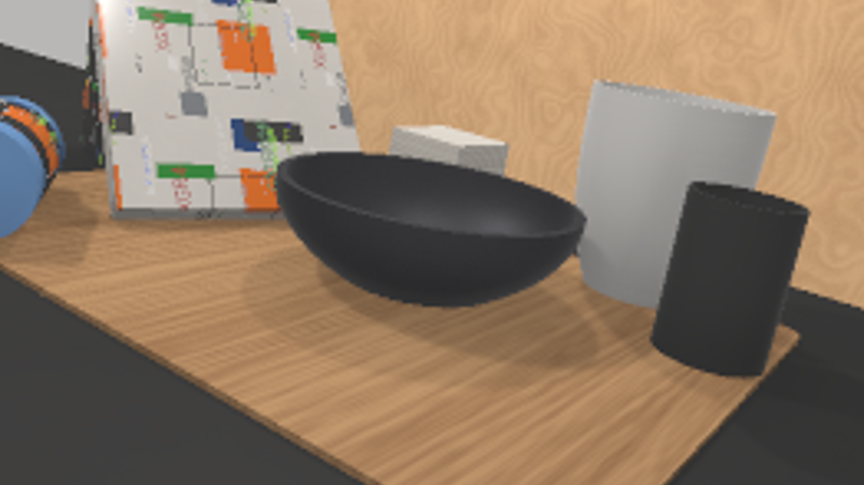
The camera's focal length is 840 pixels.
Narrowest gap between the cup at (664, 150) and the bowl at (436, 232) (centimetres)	1.1
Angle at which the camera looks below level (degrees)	16
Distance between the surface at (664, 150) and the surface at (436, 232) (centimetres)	13.2
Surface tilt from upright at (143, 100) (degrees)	40
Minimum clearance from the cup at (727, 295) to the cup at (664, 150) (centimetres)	1.2
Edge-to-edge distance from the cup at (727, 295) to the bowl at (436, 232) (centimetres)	3.9
